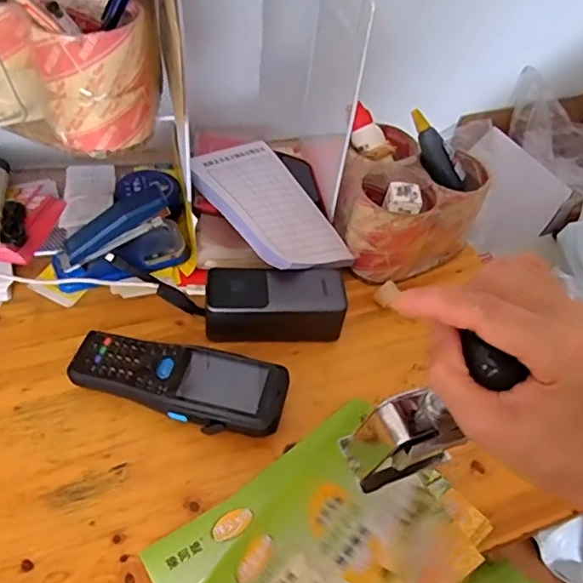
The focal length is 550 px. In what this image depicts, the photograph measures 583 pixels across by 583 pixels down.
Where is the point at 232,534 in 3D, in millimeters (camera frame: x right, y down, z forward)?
(-43, 176, 395)

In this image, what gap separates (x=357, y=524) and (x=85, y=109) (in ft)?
1.160

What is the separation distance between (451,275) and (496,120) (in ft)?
2.619

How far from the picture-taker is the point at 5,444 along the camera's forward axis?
0.429 meters

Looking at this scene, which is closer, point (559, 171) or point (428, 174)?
point (428, 174)

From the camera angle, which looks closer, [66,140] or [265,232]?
[66,140]

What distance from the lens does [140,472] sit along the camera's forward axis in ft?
1.402

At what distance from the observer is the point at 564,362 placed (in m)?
0.224

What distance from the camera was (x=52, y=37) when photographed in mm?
368

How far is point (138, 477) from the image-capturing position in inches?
16.72

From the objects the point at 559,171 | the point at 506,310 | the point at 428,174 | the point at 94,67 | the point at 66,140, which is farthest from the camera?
the point at 559,171

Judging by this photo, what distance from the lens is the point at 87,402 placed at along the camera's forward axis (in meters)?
0.459

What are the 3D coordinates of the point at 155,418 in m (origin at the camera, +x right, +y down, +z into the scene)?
(-0.114, 0.106, 0.456)

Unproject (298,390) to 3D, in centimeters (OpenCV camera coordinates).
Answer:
(0.6, 8.9, 49.3)

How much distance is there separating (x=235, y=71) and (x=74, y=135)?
0.331 meters

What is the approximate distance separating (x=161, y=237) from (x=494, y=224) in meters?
0.855

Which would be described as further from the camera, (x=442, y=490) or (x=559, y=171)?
(x=559, y=171)

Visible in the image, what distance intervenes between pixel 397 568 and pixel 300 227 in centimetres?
32.1

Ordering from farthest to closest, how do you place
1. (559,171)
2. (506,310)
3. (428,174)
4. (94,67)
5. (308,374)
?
(559,171)
(428,174)
(308,374)
(94,67)
(506,310)

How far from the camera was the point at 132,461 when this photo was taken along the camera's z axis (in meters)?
0.433

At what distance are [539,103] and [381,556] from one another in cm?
111.7

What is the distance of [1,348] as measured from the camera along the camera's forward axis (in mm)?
487

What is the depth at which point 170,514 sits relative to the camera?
40.9 centimetres
